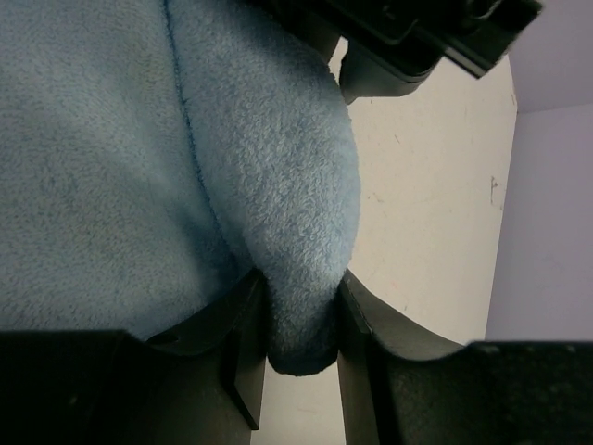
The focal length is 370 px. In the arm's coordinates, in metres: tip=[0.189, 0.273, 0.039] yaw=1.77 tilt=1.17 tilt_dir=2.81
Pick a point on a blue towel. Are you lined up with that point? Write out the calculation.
Blue towel: pixel (178, 150)
Going straight down, the gripper lands at: (258, 269)
Gap right in the image ≈ -0.045 m
Gap up in the image ≈ 0.045 m
Image right, in the arm's axes = (cos(yaw), sin(yaw)) = (cos(1.77), sin(1.77)) = (-0.198, 0.980)
Image up, in the arm's axes = (-sin(yaw), cos(yaw)) = (-0.980, -0.198)
Move = gap right × image right + gap up × image up = -0.045 × (-0.198, 0.980) + 0.045 × (-0.980, -0.198) = (-0.035, -0.053) m
Target = tip + move = (0.189, 0.273) + (-0.035, -0.053) = (0.154, 0.220) m
Length of the move = √((-0.035)² + (-0.053)²) = 0.064 m
Lined up (within 0.02 m)? 0.064 ≥ 0.02, so no
